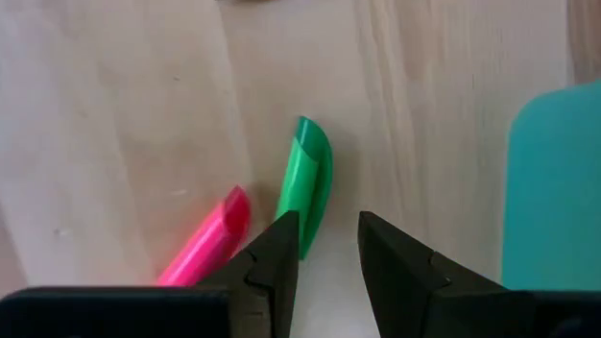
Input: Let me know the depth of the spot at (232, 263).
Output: 2.7 inches
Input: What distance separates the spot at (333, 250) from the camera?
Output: 5.0 inches
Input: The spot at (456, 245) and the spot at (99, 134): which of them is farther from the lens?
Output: the spot at (456, 245)
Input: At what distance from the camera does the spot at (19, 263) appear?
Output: 4.4 inches
